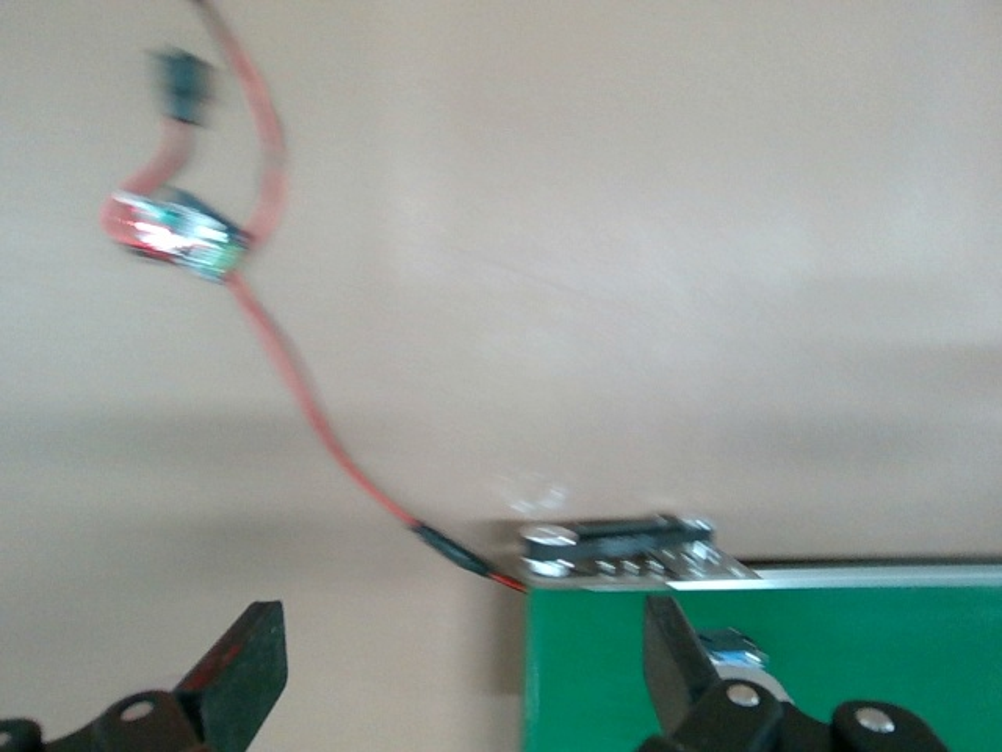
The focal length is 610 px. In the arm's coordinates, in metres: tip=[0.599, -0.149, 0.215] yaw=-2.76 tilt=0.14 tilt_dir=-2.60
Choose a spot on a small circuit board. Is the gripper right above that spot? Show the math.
Small circuit board: pixel (176, 235)
Going straight down, the gripper lands at: (442, 457)
Error right in the image ≈ -0.150 m
Error up in the image ≈ 0.138 m
Image right, in the arm's axes = (cos(yaw), sin(yaw)) = (cos(-2.76), sin(-2.76)) = (-0.928, -0.372)
Image up, in the arm's axes = (-sin(yaw), cos(yaw)) = (0.372, -0.928)
Move = error right · image right + error up · image up = -0.150 · (-0.928, -0.372) + 0.138 · (0.372, -0.928) = (0.191, -0.072) m
Target = tip + move = (0.599, -0.149) + (0.191, -0.072) = (0.790, -0.221) m
Distance to move = √(0.191² + (-0.072)²) = 0.204 m
Lined up (within 0.02 m)? 0.204 ≥ 0.02, so no
